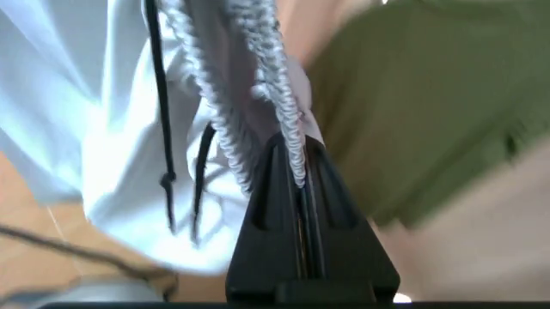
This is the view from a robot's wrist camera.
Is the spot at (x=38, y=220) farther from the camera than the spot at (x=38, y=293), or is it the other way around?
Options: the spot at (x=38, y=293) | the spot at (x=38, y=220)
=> the spot at (x=38, y=220)
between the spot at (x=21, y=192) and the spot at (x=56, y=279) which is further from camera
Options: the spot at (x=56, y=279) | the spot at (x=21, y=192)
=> the spot at (x=21, y=192)
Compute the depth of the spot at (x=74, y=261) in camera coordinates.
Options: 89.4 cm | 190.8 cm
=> 89.4 cm
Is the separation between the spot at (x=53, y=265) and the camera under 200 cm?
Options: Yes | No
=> Yes
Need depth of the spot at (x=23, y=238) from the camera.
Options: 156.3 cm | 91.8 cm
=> 91.8 cm
